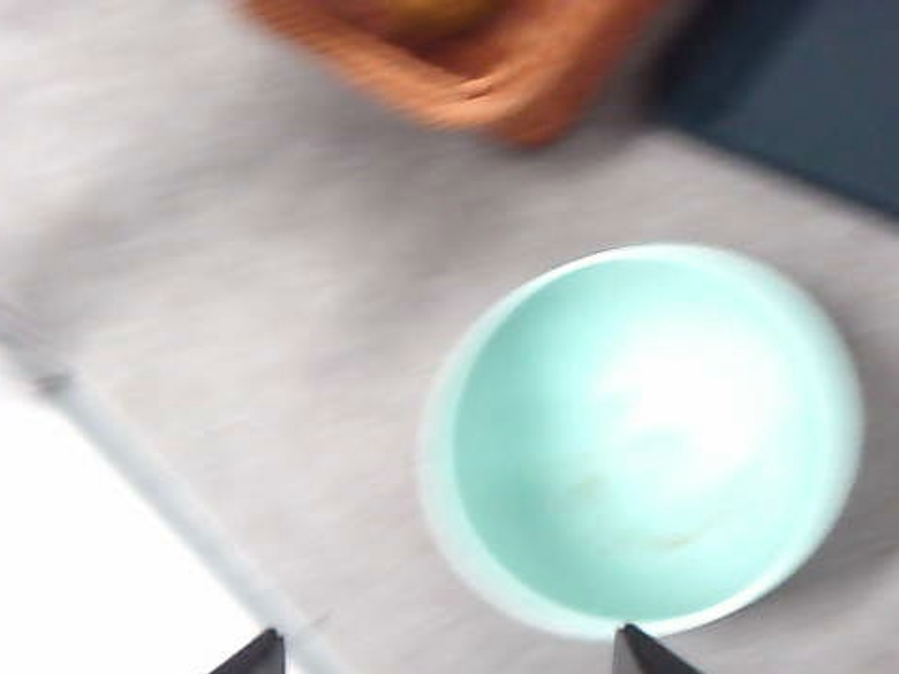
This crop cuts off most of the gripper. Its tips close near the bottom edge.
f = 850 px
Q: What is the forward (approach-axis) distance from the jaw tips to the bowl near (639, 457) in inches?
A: 6.9
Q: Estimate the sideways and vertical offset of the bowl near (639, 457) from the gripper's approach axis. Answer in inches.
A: 2.7 to the right, then 1.5 down
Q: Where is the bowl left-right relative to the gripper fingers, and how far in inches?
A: 2.7 to the right
